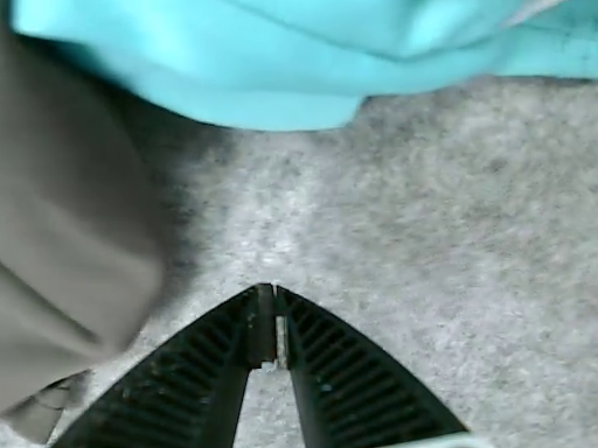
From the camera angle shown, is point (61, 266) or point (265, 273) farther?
point (265, 273)

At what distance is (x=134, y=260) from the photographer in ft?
0.410

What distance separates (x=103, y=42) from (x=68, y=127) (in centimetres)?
2.4

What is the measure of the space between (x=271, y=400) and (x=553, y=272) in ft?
0.312

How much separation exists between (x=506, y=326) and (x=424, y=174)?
0.185ft

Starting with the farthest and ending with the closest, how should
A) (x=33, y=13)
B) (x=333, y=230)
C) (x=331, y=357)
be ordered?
1. (x=333, y=230)
2. (x=331, y=357)
3. (x=33, y=13)

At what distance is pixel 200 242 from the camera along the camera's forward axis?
5.99 inches

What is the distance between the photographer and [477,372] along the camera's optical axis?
17.1 centimetres

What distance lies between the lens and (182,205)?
14.8 centimetres

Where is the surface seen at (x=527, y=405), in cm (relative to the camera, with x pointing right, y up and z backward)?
(7.4, -5.9, -17.5)

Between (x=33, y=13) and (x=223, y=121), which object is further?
(x=223, y=121)

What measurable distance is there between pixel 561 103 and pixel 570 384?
0.299ft

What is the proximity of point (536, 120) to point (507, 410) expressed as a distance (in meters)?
0.094

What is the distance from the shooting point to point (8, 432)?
0.571ft

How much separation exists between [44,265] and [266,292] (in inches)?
2.02

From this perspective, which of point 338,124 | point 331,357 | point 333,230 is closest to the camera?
point 331,357

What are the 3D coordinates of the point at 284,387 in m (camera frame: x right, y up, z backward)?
(-0.005, -0.052, -0.171)

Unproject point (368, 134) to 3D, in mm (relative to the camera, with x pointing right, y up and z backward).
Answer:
(19, 24, -142)

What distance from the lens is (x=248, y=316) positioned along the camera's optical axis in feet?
0.384

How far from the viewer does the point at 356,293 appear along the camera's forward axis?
159mm

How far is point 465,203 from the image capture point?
14.9 centimetres

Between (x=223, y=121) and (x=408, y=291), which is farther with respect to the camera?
(x=408, y=291)

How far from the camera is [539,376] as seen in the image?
0.171 metres
